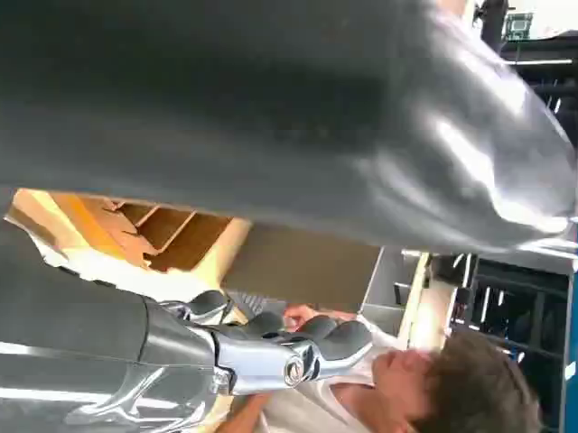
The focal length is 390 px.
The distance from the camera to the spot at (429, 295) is 2.924 m.
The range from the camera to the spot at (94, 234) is 0.365 m.
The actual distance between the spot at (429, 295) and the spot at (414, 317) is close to 0.230 m.
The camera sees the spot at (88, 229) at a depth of 0.364 m.
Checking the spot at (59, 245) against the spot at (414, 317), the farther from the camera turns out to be the spot at (414, 317).
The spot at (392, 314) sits 2.665 m from the camera.
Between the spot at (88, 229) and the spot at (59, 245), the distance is 0.034 m.
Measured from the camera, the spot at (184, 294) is 0.556 m away.
